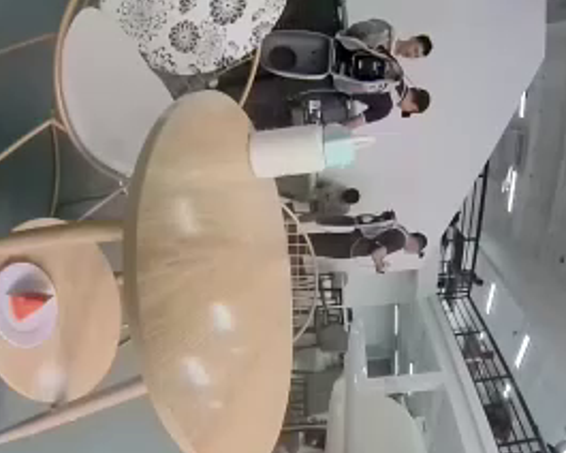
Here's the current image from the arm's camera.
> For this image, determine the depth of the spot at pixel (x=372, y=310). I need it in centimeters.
572 centimeters or so.
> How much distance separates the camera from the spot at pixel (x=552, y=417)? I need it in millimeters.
I'd estimate 3407 millimeters.
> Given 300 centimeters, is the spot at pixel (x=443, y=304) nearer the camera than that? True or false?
false
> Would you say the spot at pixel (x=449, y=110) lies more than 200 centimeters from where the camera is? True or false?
true
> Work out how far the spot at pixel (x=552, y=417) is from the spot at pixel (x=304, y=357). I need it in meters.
I get 4.29 meters.
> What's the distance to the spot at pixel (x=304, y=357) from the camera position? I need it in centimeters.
Close to 339 centimeters.
